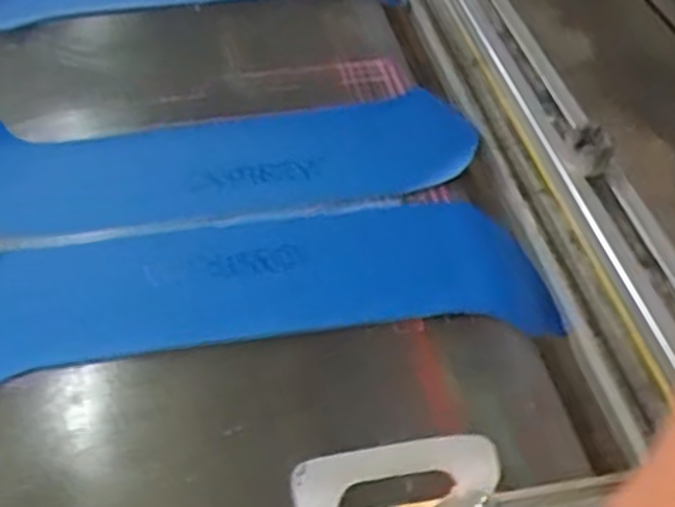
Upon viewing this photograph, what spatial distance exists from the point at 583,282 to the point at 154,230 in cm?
33.5

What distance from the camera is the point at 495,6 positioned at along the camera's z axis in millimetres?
939

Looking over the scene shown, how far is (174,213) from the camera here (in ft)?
2.24

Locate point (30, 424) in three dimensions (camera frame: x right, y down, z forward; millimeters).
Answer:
(-201, 112, 546)

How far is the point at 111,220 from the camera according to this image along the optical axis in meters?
0.67

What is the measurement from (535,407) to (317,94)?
1.247 ft

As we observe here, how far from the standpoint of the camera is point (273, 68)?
0.83 m

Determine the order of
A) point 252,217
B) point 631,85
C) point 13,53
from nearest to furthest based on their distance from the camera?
point 252,217 < point 13,53 < point 631,85

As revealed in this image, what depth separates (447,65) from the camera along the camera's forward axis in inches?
32.17

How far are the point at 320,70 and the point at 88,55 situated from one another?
22.7 centimetres

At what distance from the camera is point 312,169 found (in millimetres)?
730

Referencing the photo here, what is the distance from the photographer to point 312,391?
58.0 centimetres

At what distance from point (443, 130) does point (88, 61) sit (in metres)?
0.35

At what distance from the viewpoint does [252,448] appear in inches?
21.78

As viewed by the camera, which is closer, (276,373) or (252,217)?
(276,373)

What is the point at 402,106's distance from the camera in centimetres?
76.9

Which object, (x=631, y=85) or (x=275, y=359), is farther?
(x=631, y=85)

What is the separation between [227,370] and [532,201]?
0.31 m

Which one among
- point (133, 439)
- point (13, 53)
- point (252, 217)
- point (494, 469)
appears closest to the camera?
point (494, 469)

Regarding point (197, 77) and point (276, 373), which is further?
point (197, 77)

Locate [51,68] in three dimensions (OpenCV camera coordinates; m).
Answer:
(-0.274, -0.177, 0.802)

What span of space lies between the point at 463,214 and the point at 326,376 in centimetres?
20.7

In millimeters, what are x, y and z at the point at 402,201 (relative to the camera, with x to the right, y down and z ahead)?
(54, -43, 714)
